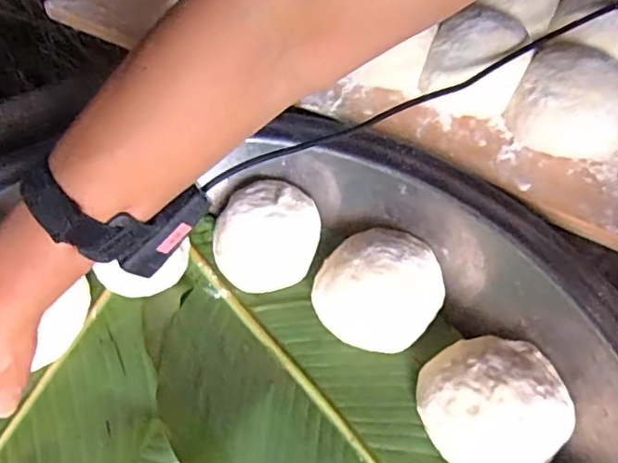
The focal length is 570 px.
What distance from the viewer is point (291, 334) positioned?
17.79 inches

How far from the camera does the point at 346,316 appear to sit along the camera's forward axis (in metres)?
0.432

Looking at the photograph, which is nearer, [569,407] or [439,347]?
[569,407]

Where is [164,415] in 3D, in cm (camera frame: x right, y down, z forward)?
(-10.1, 12.9, 39.0)

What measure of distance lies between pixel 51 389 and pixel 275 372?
174 millimetres

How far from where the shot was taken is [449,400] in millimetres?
396

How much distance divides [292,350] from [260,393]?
0.048m

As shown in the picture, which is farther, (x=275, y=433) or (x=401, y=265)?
(x=401, y=265)

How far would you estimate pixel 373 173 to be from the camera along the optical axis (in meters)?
0.456

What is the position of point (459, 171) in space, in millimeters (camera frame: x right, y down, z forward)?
(117, -47, 453)

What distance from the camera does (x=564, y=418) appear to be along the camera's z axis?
39.8 cm

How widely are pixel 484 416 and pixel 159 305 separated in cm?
26.1

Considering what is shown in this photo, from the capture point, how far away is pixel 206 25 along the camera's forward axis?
24.1 cm

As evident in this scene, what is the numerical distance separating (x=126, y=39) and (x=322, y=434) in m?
0.397

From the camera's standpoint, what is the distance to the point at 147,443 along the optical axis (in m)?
0.393

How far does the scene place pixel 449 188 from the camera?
0.442 m

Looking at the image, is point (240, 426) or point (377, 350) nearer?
point (240, 426)

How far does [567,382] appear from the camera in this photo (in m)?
0.414

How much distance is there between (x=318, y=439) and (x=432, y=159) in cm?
22.9

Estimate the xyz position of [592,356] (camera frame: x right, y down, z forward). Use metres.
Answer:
(0.190, 0.084, 0.397)
